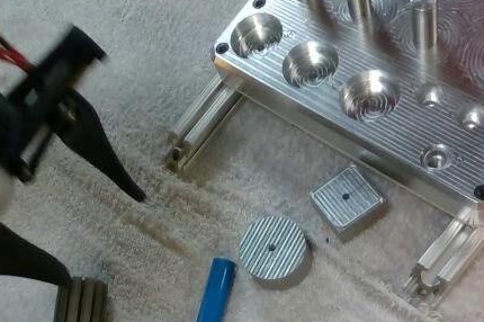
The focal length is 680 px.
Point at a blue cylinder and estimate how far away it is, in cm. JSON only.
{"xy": [221, 277], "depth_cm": 52.3}
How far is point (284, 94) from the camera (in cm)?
50.8
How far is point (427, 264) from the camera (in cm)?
46.7
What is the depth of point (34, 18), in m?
0.700
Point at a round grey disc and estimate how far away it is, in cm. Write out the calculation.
Position in the image: (274, 244)
Edges: (250, 225), (302, 277)
Apparent size = √((302 - 250)² + (277 - 225)²) = 74 px
Actual size ≈ 5.4 cm
Depth = focal length · actual size / apparent size = 680 · 5.4 / 74 = 49.6 cm
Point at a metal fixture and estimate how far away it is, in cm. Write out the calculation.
Position in the image: (349, 204)
Edges: (330, 179), (368, 227)
Apparent size = √((368 - 330)² + (227 - 179)²) = 61 px
Actual size ≈ 4.5 cm
Depth = focal length · actual size / apparent size = 680 · 4.5 / 61 = 50.2 cm
